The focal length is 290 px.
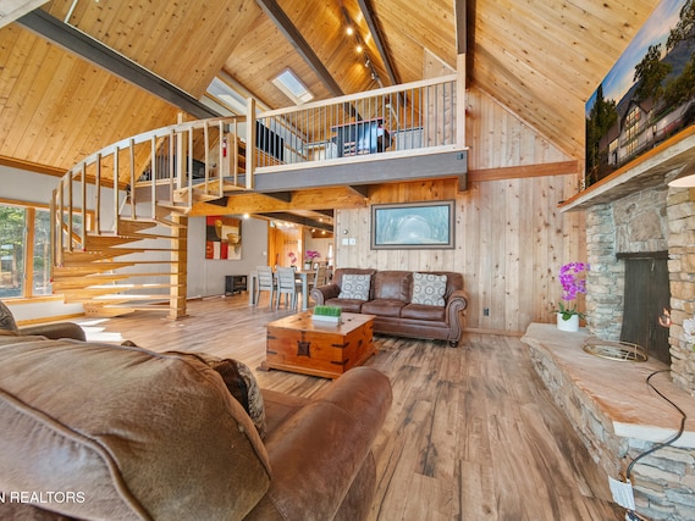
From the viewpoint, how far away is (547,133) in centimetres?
366

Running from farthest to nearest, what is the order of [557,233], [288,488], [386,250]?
[386,250] → [557,233] → [288,488]

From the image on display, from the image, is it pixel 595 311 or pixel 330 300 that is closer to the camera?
pixel 595 311

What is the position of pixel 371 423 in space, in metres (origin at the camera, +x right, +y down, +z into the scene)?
(0.08, 0.53, 0.94)

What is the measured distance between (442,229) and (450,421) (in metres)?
3.03

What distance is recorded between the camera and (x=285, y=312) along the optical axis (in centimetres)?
559

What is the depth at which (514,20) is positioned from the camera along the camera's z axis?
239cm

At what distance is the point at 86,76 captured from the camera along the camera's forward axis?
402 cm

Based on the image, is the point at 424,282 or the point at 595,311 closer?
the point at 595,311

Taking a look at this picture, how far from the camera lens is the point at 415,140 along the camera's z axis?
479 centimetres

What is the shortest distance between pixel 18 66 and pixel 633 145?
6.04 meters

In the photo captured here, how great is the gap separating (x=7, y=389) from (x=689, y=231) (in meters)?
2.39

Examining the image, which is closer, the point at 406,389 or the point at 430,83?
the point at 406,389

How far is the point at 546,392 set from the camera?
7.25 ft

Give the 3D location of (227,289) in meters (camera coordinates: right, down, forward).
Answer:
(-3.17, 0.79, 8.10)

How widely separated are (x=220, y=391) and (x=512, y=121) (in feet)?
15.9

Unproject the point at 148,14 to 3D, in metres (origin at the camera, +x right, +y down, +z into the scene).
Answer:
(-2.45, -3.06, 3.81)

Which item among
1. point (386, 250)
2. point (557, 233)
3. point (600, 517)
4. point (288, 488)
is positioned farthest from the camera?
point (386, 250)

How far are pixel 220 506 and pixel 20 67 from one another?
5.44 m

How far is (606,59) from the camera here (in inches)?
79.6

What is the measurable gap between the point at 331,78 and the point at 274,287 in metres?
4.17

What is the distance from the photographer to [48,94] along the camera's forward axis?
3963 mm

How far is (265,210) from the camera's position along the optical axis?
224 inches
